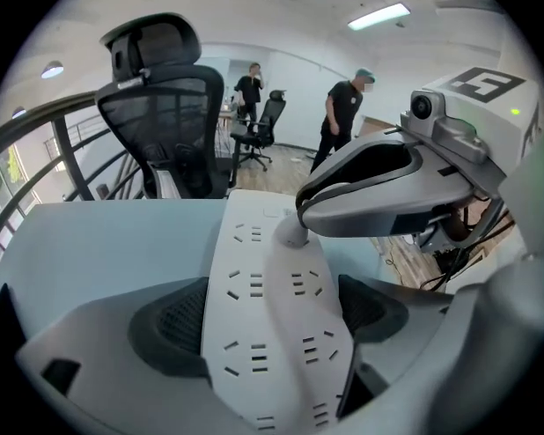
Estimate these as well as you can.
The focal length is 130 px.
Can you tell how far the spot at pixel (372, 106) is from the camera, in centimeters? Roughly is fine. Maybe 213 cm.
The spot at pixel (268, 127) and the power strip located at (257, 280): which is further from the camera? The spot at pixel (268, 127) is the more distant one.
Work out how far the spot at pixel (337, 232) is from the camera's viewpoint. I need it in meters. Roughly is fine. 0.07 m or so.
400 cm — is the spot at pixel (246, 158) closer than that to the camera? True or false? True
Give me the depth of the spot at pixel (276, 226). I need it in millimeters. Around 117 mm.
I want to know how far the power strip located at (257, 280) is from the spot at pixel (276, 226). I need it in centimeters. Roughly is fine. Just about 5 cm.
